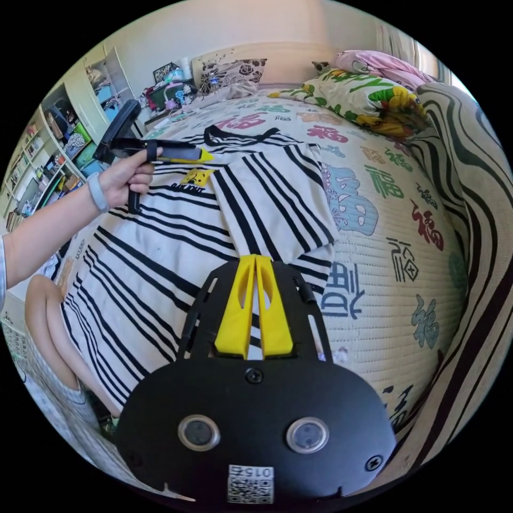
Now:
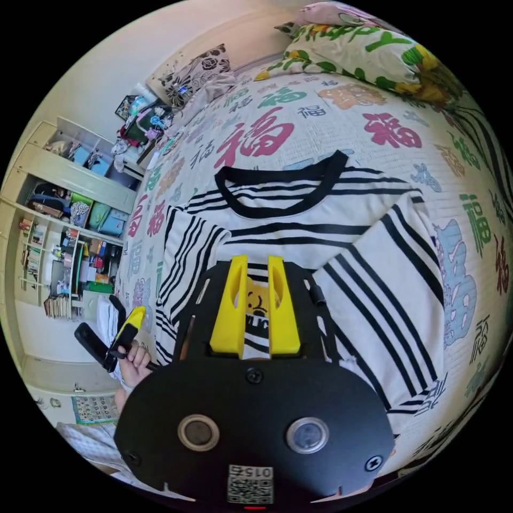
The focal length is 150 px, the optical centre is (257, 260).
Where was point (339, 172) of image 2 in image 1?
[270, 135]
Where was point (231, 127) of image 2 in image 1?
[230, 115]
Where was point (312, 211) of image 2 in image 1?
[246, 147]
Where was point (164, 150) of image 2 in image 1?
[175, 119]
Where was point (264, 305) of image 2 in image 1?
[196, 177]
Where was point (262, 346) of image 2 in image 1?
[183, 198]
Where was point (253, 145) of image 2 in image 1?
[235, 124]
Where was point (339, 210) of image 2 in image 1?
[261, 148]
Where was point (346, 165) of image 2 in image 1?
[276, 133]
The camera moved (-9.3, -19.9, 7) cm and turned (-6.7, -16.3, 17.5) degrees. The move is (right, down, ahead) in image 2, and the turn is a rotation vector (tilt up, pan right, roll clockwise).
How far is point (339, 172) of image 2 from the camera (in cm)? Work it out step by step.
Match in image 1: (270, 135)
Lens distortion: too large to triangulate
Depth ≈ 15.1 cm
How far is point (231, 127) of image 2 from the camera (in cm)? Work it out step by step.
Match in image 1: (230, 115)
Lens distortion: too large to triangulate
Depth ≈ 32.1 cm
